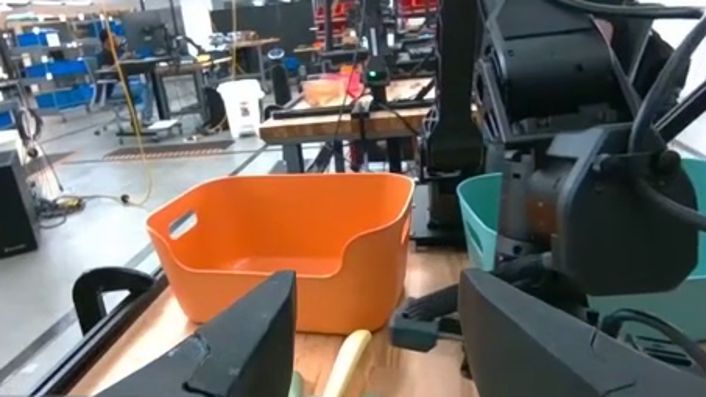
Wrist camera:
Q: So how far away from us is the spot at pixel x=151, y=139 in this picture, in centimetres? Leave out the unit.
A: 565.1
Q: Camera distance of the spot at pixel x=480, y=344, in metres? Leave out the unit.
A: 0.094
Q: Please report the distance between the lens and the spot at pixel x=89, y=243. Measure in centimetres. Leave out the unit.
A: 319.5
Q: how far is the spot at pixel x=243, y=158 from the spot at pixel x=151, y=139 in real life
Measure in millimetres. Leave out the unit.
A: 1654
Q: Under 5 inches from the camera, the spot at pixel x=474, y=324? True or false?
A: True.
